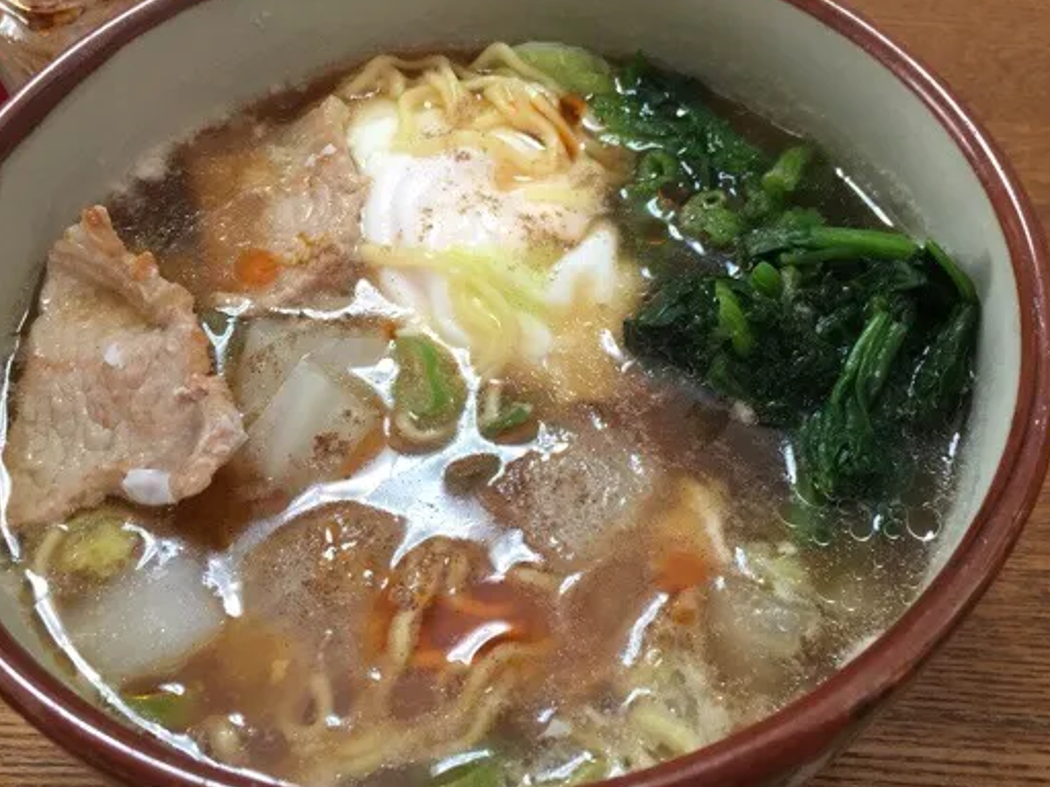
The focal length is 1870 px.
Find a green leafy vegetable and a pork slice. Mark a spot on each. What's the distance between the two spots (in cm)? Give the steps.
Green leafy vegetable: pixel (788, 292), depth: about 33.3 cm
Pork slice: pixel (111, 388), depth: about 32.5 cm
Difference in the image plane: about 12.0 cm
Depth difference = 33.3 - 32.5 = 0.8 cm
Total distance = sqrt(difference in the image plane^2 + depth difference^2) = sqrt(12.0^2 + 0.8^2) = 12.0 cm
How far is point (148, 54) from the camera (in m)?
0.347
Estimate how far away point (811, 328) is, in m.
0.328
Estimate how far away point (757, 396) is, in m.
0.330
